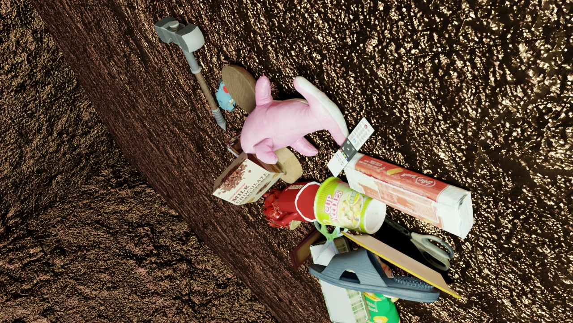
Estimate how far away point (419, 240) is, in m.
0.75
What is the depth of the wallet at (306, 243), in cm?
106.9
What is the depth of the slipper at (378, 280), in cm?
83.3
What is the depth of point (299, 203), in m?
0.89
